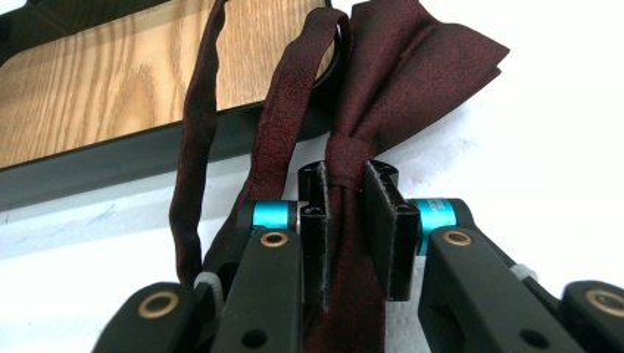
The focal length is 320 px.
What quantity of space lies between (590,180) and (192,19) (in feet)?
0.575

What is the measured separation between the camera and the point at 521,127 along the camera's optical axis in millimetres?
108

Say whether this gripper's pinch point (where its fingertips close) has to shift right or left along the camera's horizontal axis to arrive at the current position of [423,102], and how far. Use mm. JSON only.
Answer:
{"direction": "right", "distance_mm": 23}

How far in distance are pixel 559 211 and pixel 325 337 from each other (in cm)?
7.9

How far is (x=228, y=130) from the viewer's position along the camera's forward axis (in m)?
0.112

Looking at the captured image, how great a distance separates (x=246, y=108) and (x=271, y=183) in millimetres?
22

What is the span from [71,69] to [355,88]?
0.530ft

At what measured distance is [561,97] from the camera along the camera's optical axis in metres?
0.108

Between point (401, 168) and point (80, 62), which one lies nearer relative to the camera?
point (401, 168)

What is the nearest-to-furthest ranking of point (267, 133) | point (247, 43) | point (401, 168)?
point (267, 133) < point (401, 168) < point (247, 43)

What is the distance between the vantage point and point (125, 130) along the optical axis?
14.2 cm

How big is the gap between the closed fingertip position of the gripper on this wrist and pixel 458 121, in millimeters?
51

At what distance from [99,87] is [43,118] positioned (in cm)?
3.3

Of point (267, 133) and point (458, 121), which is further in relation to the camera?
point (458, 121)

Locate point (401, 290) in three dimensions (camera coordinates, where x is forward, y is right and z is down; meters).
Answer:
(0.075, 0.021, 0.027)

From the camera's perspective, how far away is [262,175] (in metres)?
0.092

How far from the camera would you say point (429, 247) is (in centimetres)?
7.0

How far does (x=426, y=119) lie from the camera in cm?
9.4

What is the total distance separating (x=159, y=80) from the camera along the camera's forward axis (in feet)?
0.486

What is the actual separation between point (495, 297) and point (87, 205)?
16.0 cm

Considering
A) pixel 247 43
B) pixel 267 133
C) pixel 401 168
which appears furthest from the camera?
pixel 247 43

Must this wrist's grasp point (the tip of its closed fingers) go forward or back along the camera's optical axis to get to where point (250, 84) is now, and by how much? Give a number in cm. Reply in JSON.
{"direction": "forward", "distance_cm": 2.2}

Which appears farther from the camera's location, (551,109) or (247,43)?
(247,43)

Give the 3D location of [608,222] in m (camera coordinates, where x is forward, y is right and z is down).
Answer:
(0.092, 0.086, 0.014)

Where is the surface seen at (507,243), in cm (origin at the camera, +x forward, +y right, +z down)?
(9.7, 5.9, 2.1)

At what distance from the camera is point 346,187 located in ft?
0.303

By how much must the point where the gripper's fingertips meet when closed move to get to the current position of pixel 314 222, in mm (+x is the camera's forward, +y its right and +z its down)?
(-39, -8, 4)
